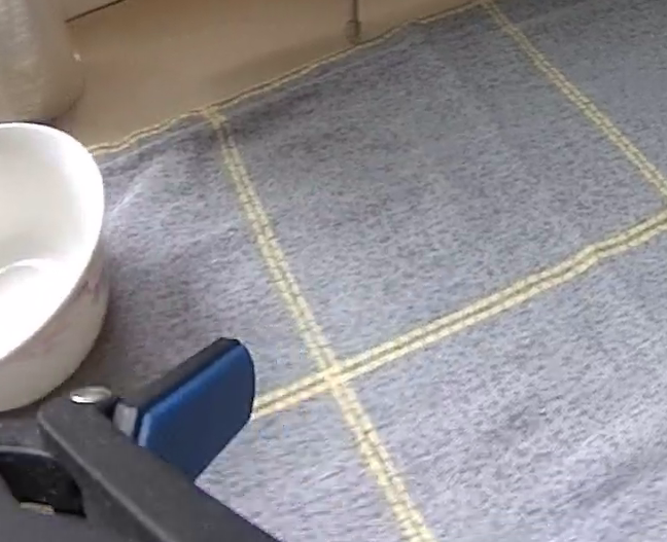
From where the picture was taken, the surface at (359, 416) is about 25.2 centimetres away.
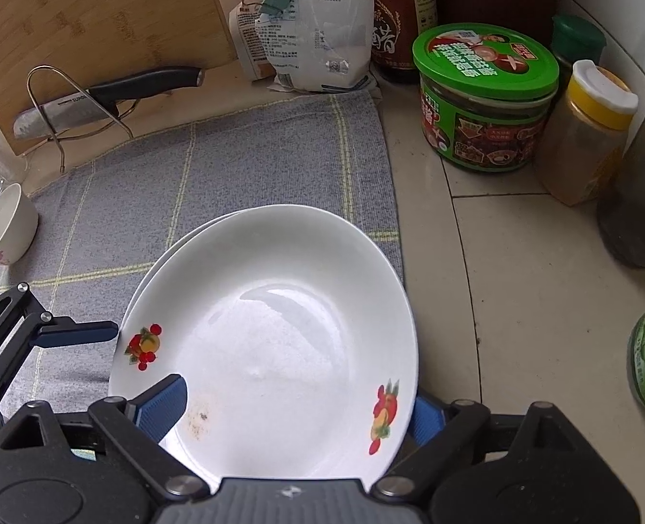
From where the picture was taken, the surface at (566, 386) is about 16.9 centimetres away.
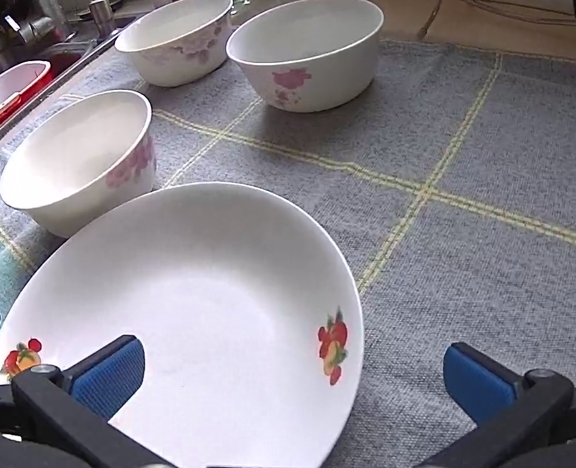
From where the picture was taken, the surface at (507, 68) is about 29.5 centimetres away.
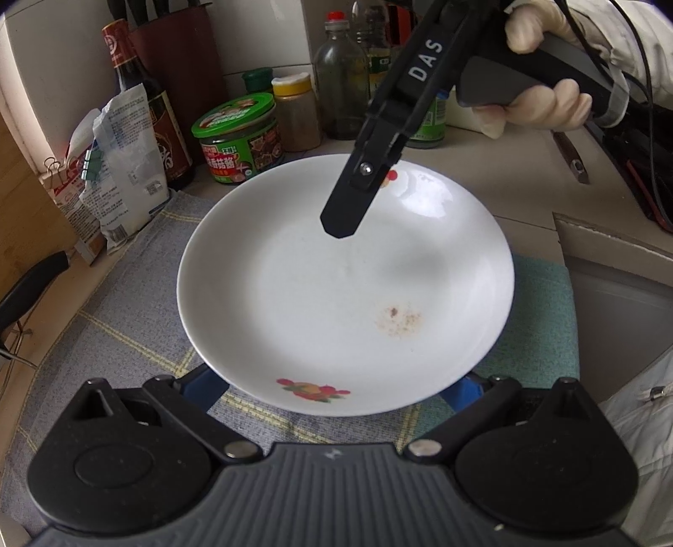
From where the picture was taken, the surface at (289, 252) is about 18.8 centimetres away.
